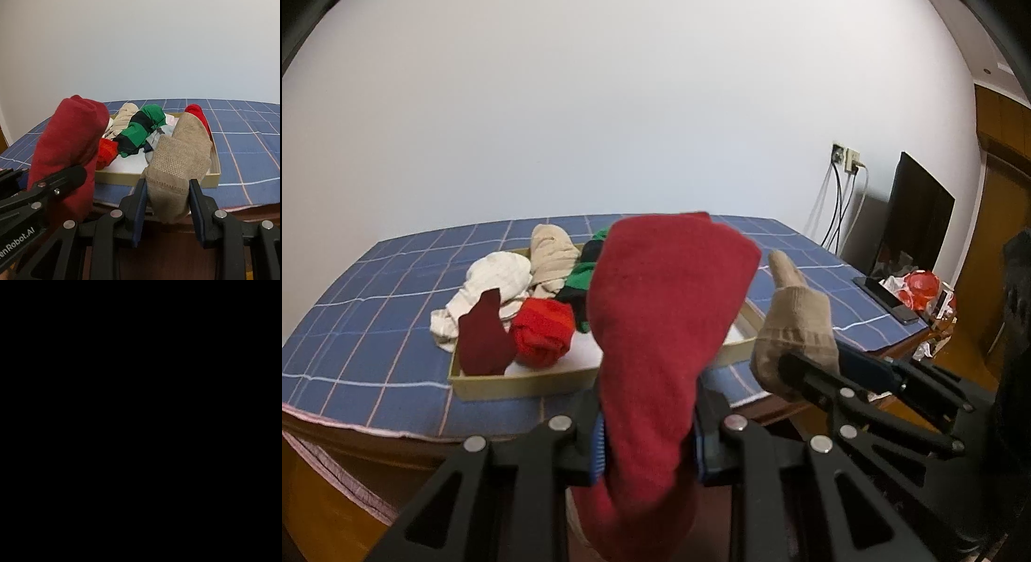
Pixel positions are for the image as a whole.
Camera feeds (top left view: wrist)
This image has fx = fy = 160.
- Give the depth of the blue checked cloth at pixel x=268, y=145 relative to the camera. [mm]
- It's roughly 286 mm from the lens.
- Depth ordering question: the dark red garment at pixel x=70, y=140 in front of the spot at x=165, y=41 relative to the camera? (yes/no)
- yes
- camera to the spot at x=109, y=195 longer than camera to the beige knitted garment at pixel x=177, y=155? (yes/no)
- yes
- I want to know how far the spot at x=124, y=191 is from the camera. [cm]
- That's 23.4 cm.
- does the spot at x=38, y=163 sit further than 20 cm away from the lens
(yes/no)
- no
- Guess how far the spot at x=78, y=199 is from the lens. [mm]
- Estimated at 129 mm.
